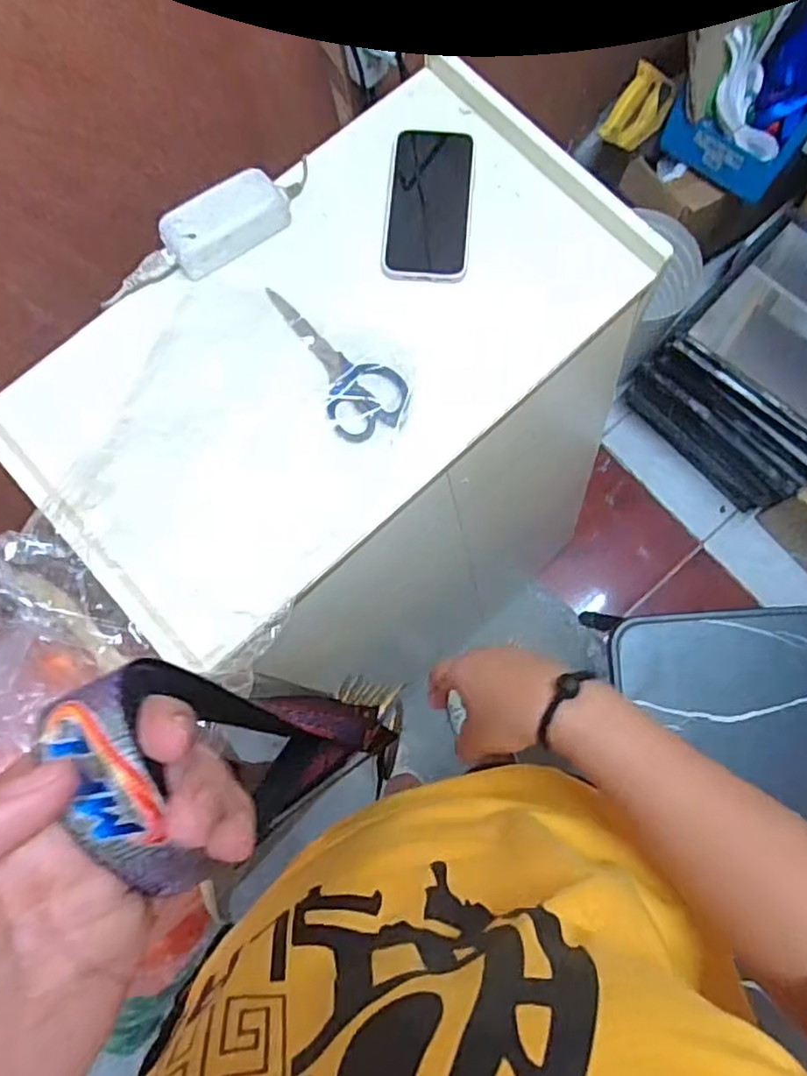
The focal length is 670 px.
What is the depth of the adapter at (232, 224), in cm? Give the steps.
Edge pixels: (168, 255), (282, 188)
Real size ≈ 11.1 cm
Apparent size = √((282 - 168)² + (255 - 188)²) = 132 px
Depth = focal length × real size / apparent size = 670 × 11.1 / 132 = 56.3 cm
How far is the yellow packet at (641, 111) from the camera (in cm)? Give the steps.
Edge pixels: (663, 73), (615, 147)
Real size ≈ 14.5 cm
Apparent size = √((663 - 615)² + (147 - 73)²) = 88 px
Depth = focal length × real size / apparent size = 670 × 14.5 / 88 = 110.4 cm
